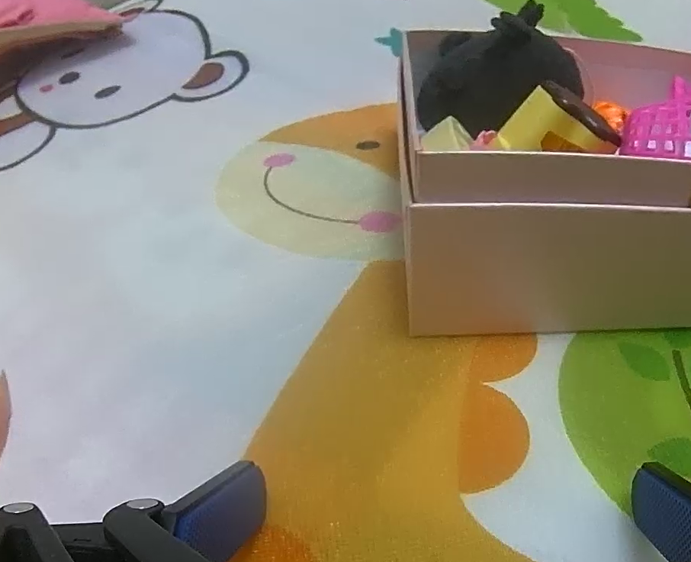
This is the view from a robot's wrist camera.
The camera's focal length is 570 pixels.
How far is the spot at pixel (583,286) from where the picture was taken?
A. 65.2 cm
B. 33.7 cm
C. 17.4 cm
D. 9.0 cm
C.
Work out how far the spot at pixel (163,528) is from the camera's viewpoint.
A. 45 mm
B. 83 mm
B.
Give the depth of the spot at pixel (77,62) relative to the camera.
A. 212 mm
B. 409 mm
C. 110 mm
B.
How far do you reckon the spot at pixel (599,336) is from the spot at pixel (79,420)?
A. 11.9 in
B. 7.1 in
B.
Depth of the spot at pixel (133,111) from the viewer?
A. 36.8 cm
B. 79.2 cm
A.
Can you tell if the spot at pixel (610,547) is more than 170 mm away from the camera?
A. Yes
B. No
B.
